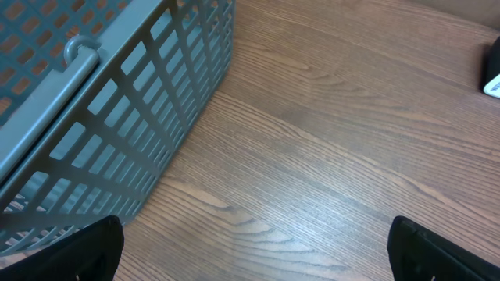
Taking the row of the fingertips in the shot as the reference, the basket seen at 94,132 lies above it.
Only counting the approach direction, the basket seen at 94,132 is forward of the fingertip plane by 91 mm.
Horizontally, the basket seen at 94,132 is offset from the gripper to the left.
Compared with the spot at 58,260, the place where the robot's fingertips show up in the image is higher.
